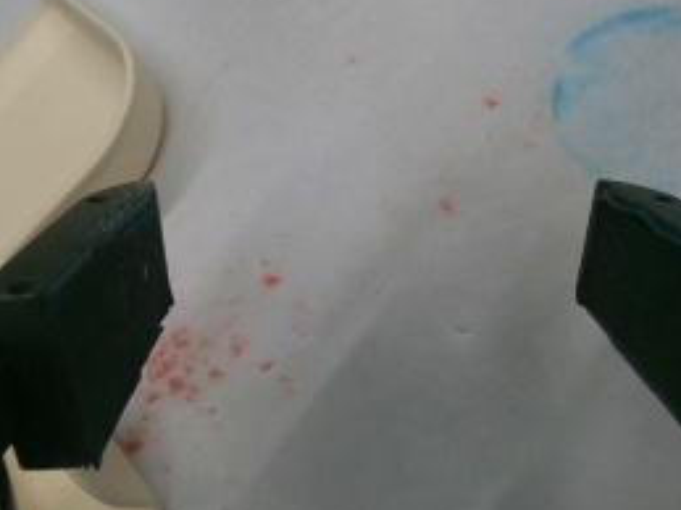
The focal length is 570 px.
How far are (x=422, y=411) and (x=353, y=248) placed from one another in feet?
0.135

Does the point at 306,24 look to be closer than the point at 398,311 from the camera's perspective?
No

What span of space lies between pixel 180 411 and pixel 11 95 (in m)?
0.133

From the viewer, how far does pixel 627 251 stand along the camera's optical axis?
8.5 centimetres

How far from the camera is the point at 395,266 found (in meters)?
0.132

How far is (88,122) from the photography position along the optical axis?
178 millimetres

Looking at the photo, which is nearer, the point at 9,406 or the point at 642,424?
the point at 9,406

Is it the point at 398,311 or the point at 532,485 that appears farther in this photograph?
the point at 398,311

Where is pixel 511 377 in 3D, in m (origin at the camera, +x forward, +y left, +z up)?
(0.115, -0.035, -0.025)

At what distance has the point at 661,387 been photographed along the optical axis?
82 mm

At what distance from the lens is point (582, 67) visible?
0.135 meters

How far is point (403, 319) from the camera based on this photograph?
0.415 feet

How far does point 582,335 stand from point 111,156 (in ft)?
0.398

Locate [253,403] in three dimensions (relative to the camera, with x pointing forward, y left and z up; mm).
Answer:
(130, 20, -34)

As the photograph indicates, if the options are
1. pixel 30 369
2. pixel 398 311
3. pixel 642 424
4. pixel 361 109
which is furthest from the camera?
pixel 361 109

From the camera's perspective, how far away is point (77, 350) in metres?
0.074

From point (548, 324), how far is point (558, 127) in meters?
0.047

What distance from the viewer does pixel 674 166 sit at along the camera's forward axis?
12.0cm

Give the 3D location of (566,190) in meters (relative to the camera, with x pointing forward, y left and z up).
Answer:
(0.126, -0.050, 0.014)

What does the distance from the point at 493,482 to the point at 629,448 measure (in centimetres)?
2.6

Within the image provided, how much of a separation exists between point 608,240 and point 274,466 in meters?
0.082

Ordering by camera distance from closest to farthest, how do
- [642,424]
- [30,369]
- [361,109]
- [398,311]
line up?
1. [30,369]
2. [642,424]
3. [398,311]
4. [361,109]

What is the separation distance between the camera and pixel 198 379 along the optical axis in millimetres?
137
